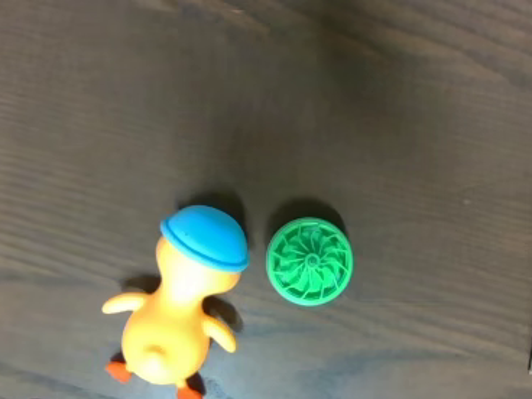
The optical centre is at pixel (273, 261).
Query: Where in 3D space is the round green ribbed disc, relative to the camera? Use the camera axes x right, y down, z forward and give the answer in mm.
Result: (21, -2, 275)
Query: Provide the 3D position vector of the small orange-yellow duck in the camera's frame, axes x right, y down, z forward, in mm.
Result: (-38, -5, 251)
